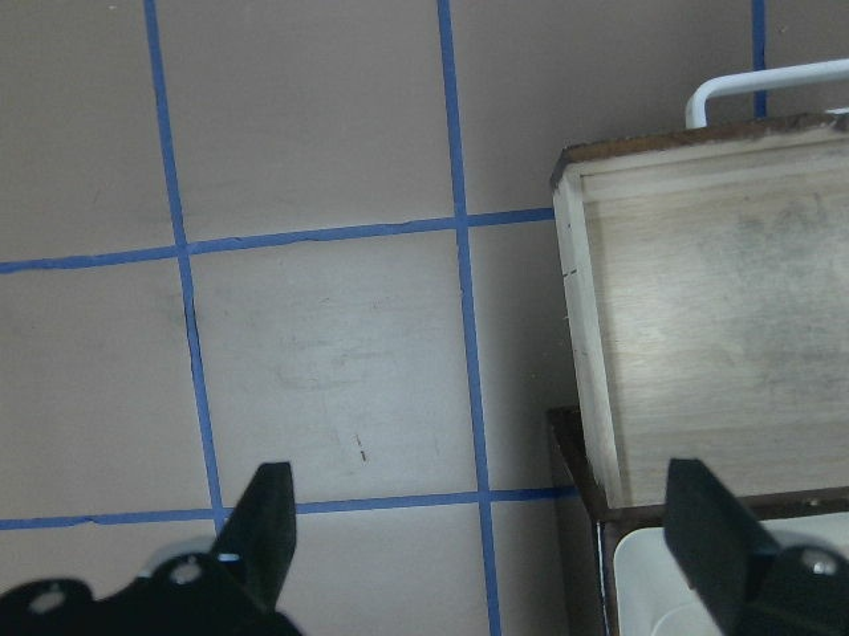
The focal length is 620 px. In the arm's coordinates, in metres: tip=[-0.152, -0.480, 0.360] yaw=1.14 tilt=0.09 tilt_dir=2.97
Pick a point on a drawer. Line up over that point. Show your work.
Drawer: pixel (717, 305)
Going straight down, the gripper lands at: (470, 312)
Error right in the picture ≈ 0.154 m
Error up in the picture ≈ 0.016 m
Picture right, in the arm's axes = (cos(yaw), sin(yaw)) = (cos(1.14), sin(1.14)) = (0.418, 0.909)
Picture up, in the arm's axes = (-sin(yaw), cos(yaw)) = (-0.909, 0.418)
Move = error right * picture right + error up * picture up = 0.154 * (0.418, 0.909) + 0.016 * (-0.909, 0.418) = (0.050, 0.147) m
Goal = tip + move = (-0.152, -0.480) + (0.050, 0.147) = (-0.102, -0.333) m
Distance to move = sqrt(0.050^2 + 0.147^2) = 0.155 m
Lined up before moving (within 0.02 m)? 0.155 >= 0.02, so no
